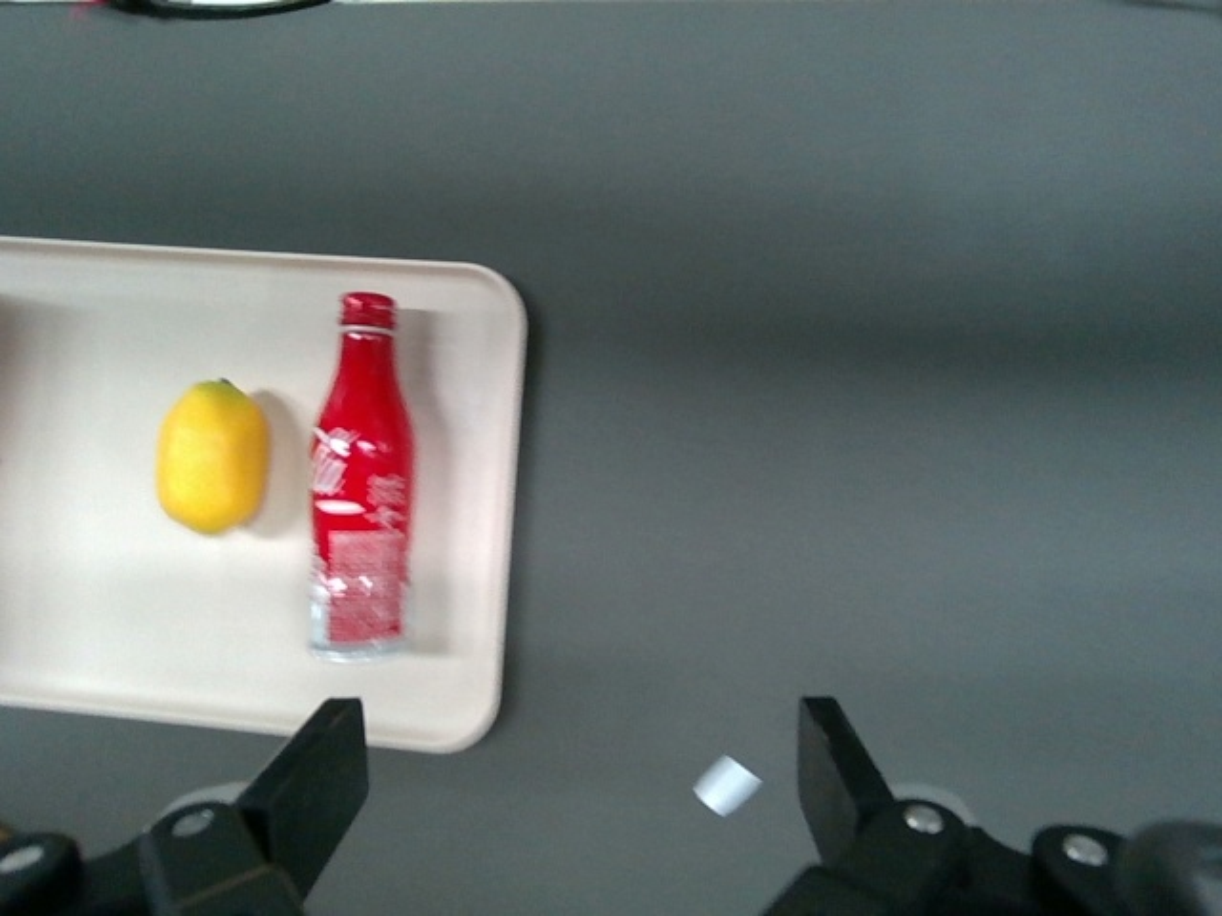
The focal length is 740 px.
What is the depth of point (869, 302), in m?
0.397
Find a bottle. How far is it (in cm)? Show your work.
Pixel: (361, 478)
Opposite edges: (362, 292), (362, 651)
Apparent size = 651 - 292 = 359 px
Actual size ~ 18.3 cm
Distance from the camera = focal length * actual size / apparent size = 740 * 18.3 / 359 = 37.7 cm
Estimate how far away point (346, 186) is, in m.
0.414
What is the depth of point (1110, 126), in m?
0.392
